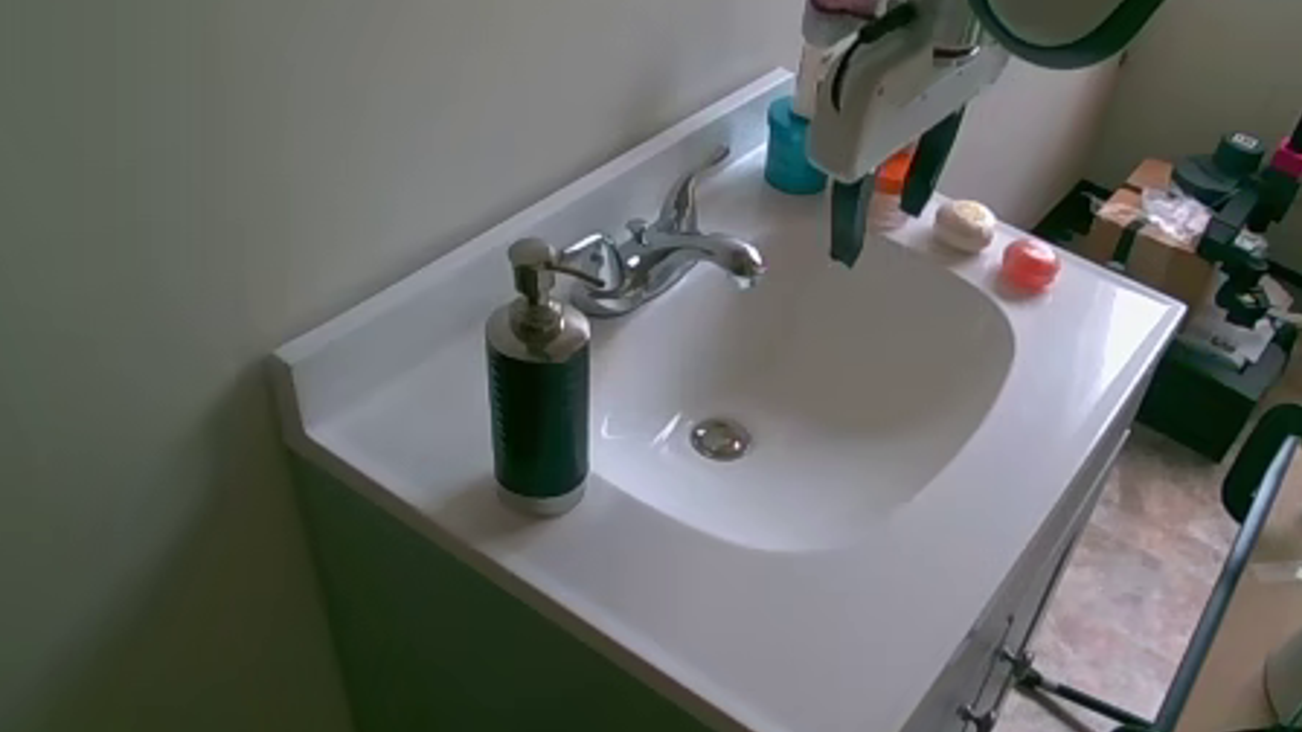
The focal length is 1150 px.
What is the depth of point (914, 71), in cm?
71.6
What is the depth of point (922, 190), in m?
0.870
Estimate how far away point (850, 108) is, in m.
0.696
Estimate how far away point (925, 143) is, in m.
0.846
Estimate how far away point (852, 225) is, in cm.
80.3
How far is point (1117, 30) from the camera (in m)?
0.569
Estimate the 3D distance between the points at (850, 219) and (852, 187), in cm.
3.0
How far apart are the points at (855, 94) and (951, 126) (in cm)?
16.7
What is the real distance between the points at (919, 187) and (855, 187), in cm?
11.1
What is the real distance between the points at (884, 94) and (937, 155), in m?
0.153
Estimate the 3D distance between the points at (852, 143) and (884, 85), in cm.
3.9
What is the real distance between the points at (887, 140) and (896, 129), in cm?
1.0
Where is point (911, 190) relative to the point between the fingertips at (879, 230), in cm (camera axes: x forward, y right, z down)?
1.3, 2.5, -3.3
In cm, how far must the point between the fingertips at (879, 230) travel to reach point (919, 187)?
4.6
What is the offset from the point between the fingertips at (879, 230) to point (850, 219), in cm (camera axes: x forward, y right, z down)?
-6.3, -2.5, 0.2
